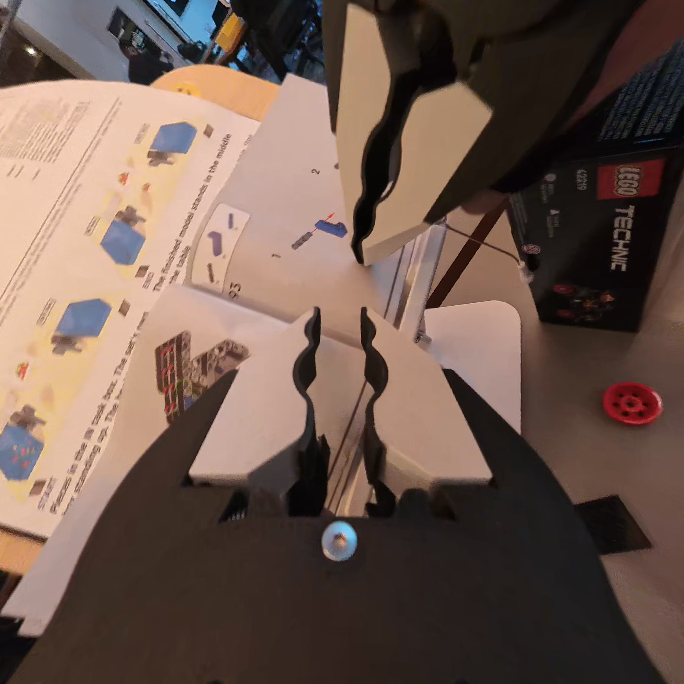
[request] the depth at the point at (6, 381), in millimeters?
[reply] about 166 mm
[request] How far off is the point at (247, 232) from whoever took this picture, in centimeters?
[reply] about 16.9 cm
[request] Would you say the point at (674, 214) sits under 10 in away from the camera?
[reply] yep
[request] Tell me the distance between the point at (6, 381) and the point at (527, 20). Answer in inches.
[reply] about 10.7 in
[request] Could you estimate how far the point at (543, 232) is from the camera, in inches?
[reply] about 6.8 in
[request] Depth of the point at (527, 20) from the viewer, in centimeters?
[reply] about 6.1 cm
